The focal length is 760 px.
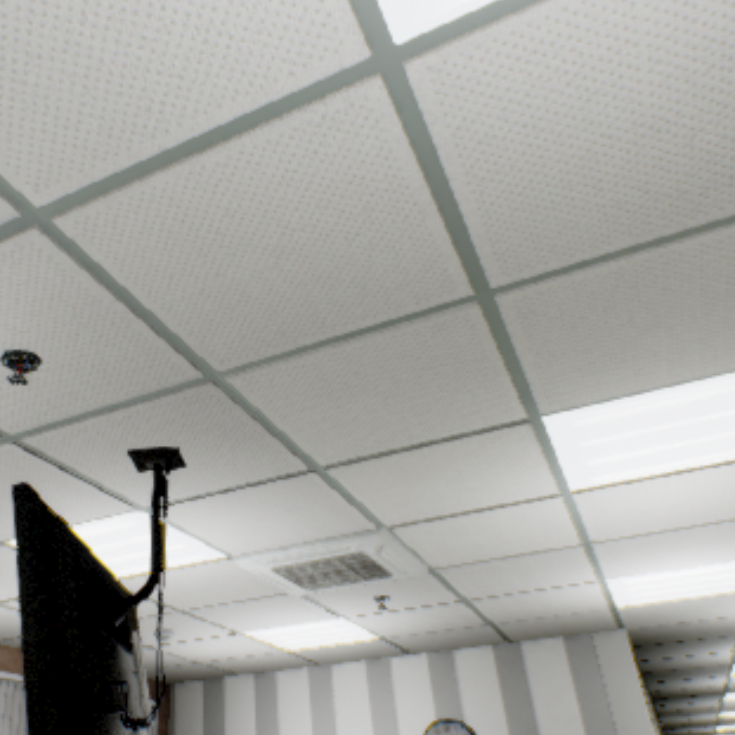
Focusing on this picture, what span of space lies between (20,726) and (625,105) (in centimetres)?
672

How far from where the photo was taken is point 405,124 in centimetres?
192

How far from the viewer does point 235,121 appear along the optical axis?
1.82m

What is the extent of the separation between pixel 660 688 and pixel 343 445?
10.00 meters

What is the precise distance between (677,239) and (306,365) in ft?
4.05

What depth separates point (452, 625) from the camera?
22.5 feet

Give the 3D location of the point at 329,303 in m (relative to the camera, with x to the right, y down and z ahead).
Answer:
(-0.14, -0.20, 2.49)

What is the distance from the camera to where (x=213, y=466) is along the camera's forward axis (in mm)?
3473

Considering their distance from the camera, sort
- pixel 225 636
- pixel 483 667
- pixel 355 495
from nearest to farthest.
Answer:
pixel 355 495, pixel 225 636, pixel 483 667

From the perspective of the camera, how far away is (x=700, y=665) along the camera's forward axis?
9.77 meters

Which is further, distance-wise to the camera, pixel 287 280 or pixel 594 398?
pixel 594 398

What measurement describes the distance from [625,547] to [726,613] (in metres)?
2.69

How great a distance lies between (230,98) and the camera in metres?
1.74

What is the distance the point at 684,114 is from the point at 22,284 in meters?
1.84

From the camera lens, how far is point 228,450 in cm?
334

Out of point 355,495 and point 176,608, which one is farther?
point 176,608

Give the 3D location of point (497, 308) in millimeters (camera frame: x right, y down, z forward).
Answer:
(406, -192, 2663)

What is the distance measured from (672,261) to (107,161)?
1725mm

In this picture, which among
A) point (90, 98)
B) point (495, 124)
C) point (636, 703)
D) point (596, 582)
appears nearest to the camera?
point (90, 98)

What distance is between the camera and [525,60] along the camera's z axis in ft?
5.92

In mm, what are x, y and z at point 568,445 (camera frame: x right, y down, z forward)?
(878, 367, 3688)

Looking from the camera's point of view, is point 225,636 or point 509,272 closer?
point 509,272

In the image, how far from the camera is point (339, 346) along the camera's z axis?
2714 mm
